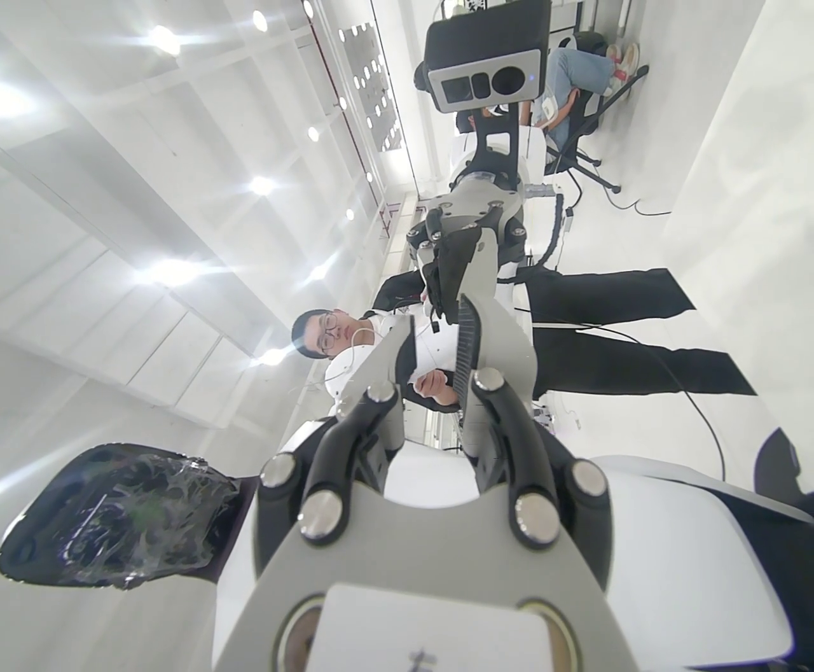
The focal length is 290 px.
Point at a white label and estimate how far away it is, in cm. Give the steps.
Pixel: (369, 629)
Edges: (318, 628), (547, 628)
Apparent size = 547 - 318 = 229 px
True size ≈ 3.6 cm
Distance from the camera = focal length * true size / apparent size = 290 * 3.6 / 229 = 4.6 cm
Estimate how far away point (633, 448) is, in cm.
175.6
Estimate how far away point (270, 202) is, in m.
4.25
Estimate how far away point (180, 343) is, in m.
3.28
